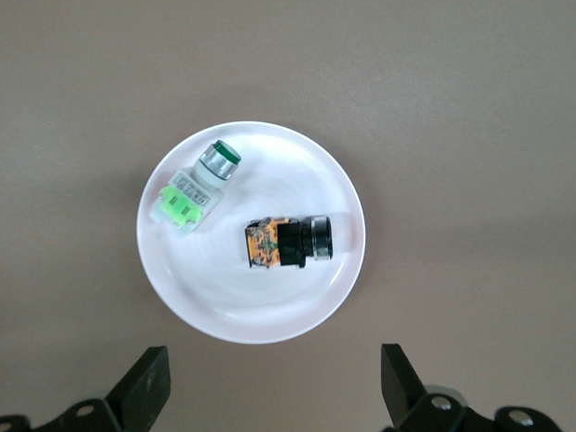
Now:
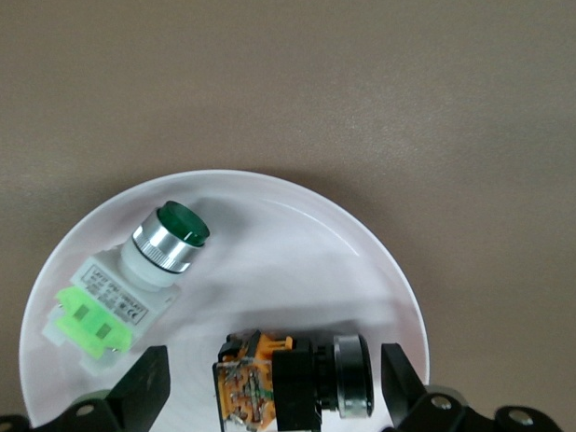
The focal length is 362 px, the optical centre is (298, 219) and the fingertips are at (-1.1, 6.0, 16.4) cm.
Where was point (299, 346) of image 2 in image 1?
[292, 221]
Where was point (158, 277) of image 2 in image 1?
[215, 181]
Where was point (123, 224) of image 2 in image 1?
[192, 154]
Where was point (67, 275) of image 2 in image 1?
[165, 181]
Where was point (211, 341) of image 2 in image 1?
[241, 223]
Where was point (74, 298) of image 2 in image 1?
[169, 192]
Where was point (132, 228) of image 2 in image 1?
[199, 155]
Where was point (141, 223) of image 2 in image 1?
[204, 152]
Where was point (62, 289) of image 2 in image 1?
[163, 187]
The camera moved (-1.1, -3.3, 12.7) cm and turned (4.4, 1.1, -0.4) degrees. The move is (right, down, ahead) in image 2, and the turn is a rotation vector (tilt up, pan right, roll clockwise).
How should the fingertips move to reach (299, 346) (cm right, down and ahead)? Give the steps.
Same point in image 1: (292, 221)
Lens distortion: small
With the camera's turn undone = (292, 221) rotated by (-4.4, -1.1, 0.4) degrees = (285, 249)
Disparity in y = 249 − 346 = -97 px
Pixels from centre = 249 − 219 = 30 px
Depth = (focal length × move down − pixels from centre × move ahead) ÷ disparity = (362 × (-3.3) − 30 × 12.7) ÷ (-97) = (-1194.6 − 381) ÷ (-97) = -1575.6 ÷ (-97) = 16.2 cm
Right of the camera = (x − centre x) × depth ÷ focal length = (299 − 298) × 16.2 ÷ 362 = 0.0 cm
Down from the camera = (y − centre y) × depth ÷ focal length = (346 − 219) × 16.2 ÷ 362 = 5.7 cm
From the fingertips = (right, down, depth) − fingertips = (0.0, 5.7, 16.2) − (-1.1, 6.0, 16.4) = (1.1, -0.3, -0.2) cm
Between the fingers? yes
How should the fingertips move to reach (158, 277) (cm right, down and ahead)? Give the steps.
Same point in image 1: (215, 181)
Lens distortion: small
With the camera's turn undone = (215, 181) rotated by (-4.4, -1.1, 0.4) degrees = (208, 208)
Disparity in y = 208 − 277 = -69 px
Pixels from centre = 208 − 219 = -11 px
Depth = (focal length × move down − pixels from centre × move ahead) ÷ disparity = (362 × (-3.3) − (-11) × 12.7) ÷ (-69) = (-1194.6 − (-139.7)) ÷ (-69) = -1054.9 ÷ (-69) = 15.3 cm
Right of the camera = (x − centre x) × depth ÷ focal length = (158 − 298) × 15.3 ÷ 362 = -5.9 cm
Down from the camera = (y − centre y) × depth ÷ focal length = (277 − 219) × 15.3 ÷ 362 = 2.5 cm
From the fingertips = (right, down, depth) − fingertips = (-5.9, 2.5, 15.3) − (-1.1, 6.0, 16.4) = (-4.8, -3.5, -1.1) cm
Between the fingers? no
